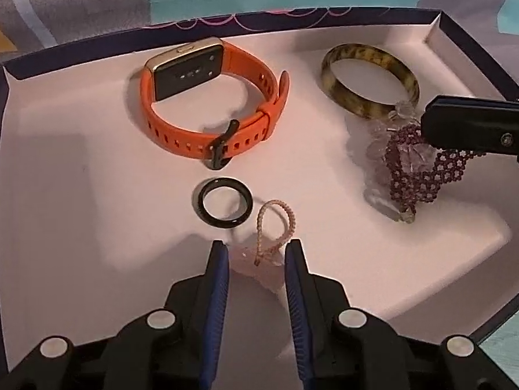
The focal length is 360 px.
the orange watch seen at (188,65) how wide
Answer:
about 67 mm
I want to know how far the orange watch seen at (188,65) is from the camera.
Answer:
about 169 mm
